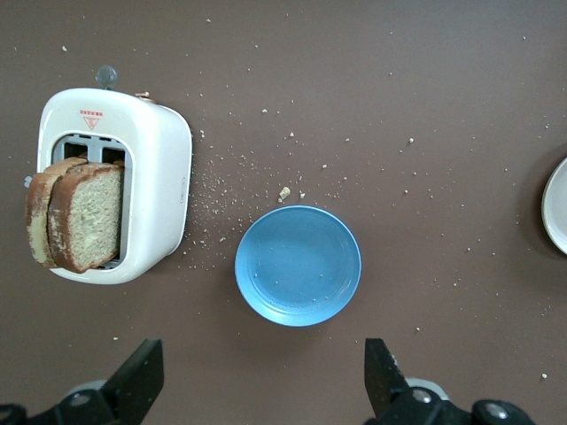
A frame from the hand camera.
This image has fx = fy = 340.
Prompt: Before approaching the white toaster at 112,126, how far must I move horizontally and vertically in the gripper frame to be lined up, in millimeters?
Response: Left: 177 millimeters, up: 141 millimeters.

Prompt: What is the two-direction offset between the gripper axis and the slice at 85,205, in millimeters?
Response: Left: 187 millimeters, up: 57 millimeters.

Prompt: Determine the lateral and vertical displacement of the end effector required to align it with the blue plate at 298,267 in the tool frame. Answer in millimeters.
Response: Right: 29 millimeters, down: 56 millimeters.

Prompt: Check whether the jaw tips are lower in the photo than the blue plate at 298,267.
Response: Yes.

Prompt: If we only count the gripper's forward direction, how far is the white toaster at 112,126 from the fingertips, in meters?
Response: Around 0.22 meters.

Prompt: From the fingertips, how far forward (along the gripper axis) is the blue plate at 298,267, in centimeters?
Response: Around 39 centimeters.

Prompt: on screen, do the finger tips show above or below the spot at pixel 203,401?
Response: Above.

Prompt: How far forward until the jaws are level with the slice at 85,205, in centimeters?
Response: Around 17 centimeters.

